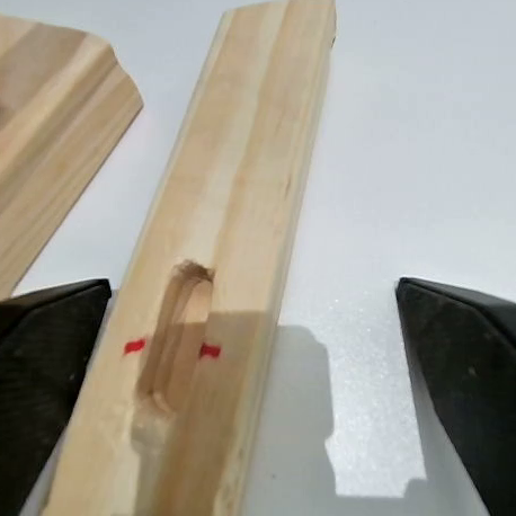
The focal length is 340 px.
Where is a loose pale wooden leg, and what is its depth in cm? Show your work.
Position in the image: (221, 202)
Opposite edges: (137, 241), (285, 282)
Apparent span = √((285 − 137)² + (282 − 241)²) = 154 px
Real span ≈ 4.1 cm
Distance from the camera = focal length × real span ÷ apparent span = 340 × 4.1 ÷ 154 = 9.1 cm
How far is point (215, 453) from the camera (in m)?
0.07
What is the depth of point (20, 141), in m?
0.10
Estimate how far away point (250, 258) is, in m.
0.08
